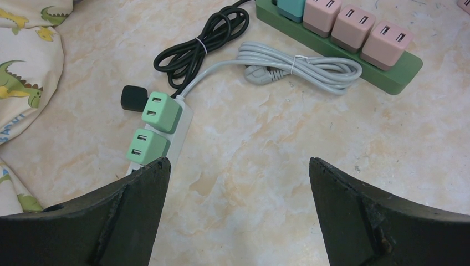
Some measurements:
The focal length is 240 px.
Does nudging the white power strip located at x=177, y=138 on its right side, as the camera sees it, move it closer or farther, relative to the plug located at x=391, y=38?
Farther.
If the picture loses rows of pixels from its bottom, does the plug located at x=391, y=38 outlast the white power strip located at x=177, y=138?
Yes.
To approach the white power strip located at x=177, y=138 from the side away from the plug located at x=391, y=38, do I come in from the right or left, in the camera view?
Left.
If you index the photo as a matrix with rows counted from the top, does the plug located at x=391, y=38 sit in a later row than the white power strip located at x=177, y=138?
No.
